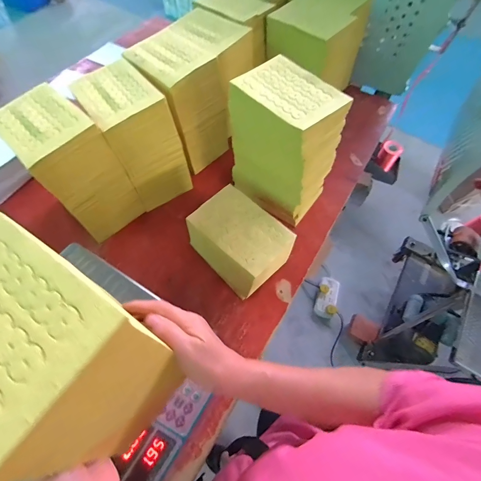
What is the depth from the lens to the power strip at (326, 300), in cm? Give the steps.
Opposite edges: (332, 278), (323, 318)
True span across the view ≈ 20.8 cm
Span in the image = √((332 − 323)² + (318 − 278)²) = 41 px
Focal length ≈ 280 px
Depth = focal length × true span ÷ span in the image = 280 × 20.8 ÷ 41 = 142.0 cm
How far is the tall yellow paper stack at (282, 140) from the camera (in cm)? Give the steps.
Opposite edges: (315, 75), (242, 192)
True span across the view ≈ 26.2 cm
Span in the image = √((315 − 242)² + (192 − 75)²) = 138 px
Depth = focal length × true span ÷ span in the image = 280 × 26.2 ÷ 138 = 53.2 cm
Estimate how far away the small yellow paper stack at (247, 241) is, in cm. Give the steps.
Opposite edges: (206, 201), (274, 273)
True span across the view ≈ 18.3 cm
Span in the image = √((274 − 206)² + (273 − 201)²) = 99 px
Depth = focal length × true span ÷ span in the image = 280 × 18.3 ÷ 99 = 51.8 cm
